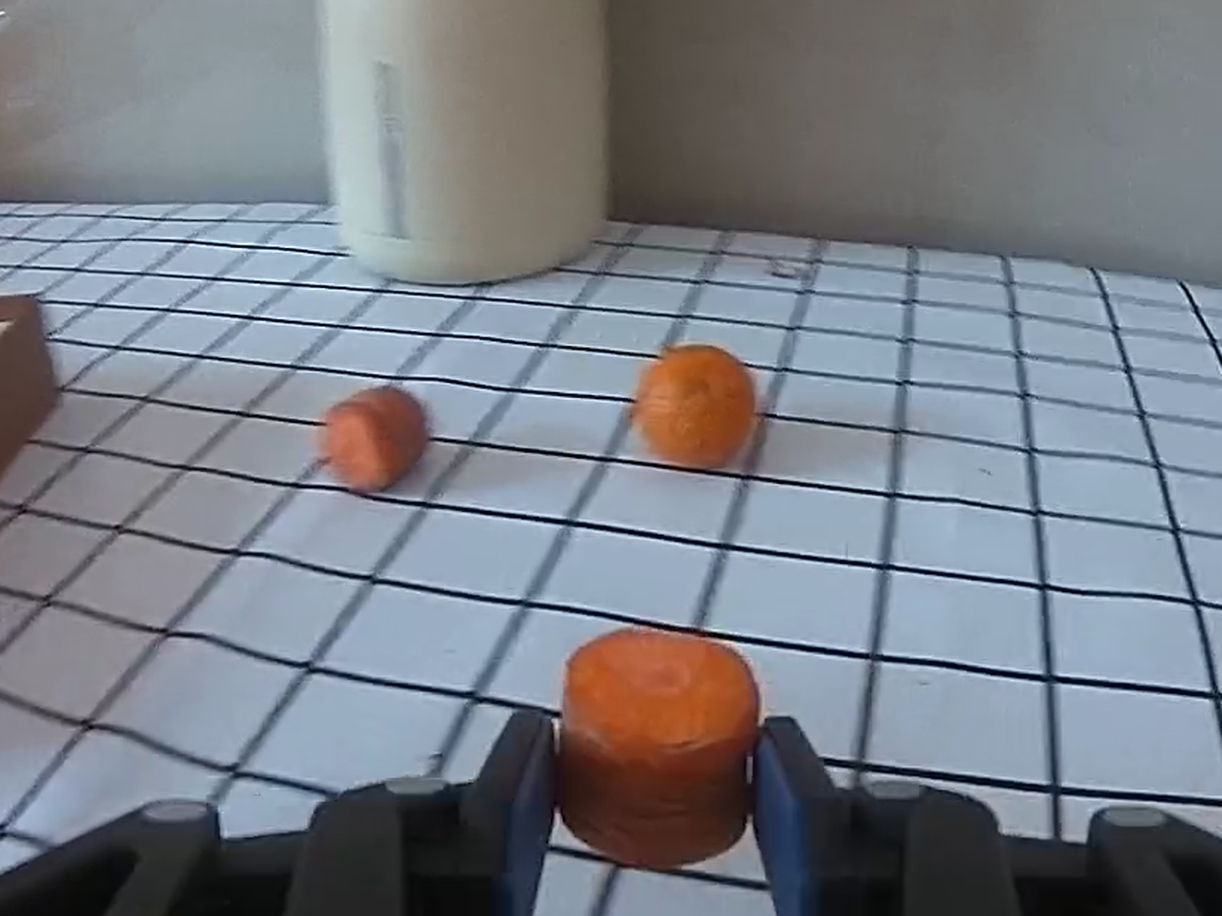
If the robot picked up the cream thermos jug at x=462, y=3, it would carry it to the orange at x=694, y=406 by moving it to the right in the frame.
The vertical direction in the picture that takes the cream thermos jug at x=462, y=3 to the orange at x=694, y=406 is down.
